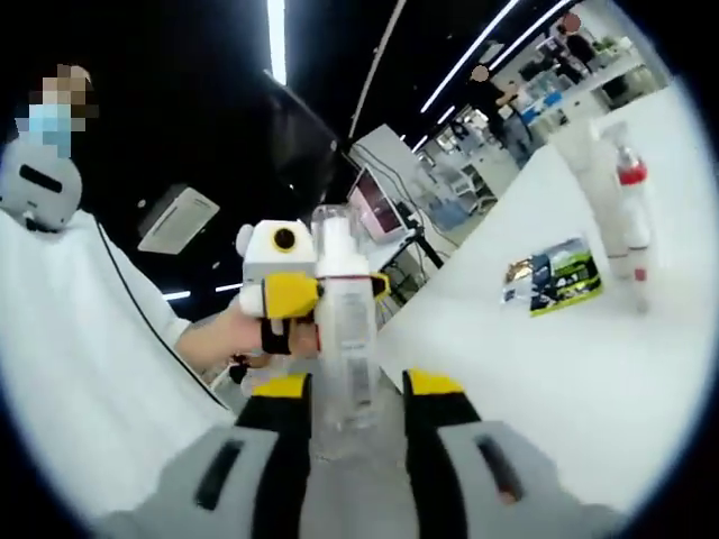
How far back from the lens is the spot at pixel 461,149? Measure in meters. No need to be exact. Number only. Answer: 2.8
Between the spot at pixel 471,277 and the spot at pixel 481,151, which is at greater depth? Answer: spot at pixel 481,151
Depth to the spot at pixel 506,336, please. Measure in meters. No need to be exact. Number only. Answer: 0.3
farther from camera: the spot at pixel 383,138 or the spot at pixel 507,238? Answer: spot at pixel 383,138
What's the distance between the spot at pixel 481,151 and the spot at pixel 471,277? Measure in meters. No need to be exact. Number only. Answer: 2.8
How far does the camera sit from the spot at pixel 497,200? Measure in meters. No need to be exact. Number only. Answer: 2.8
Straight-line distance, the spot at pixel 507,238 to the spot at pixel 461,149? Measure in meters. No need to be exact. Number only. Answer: 3.0
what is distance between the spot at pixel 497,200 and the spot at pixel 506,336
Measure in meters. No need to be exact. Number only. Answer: 3.3
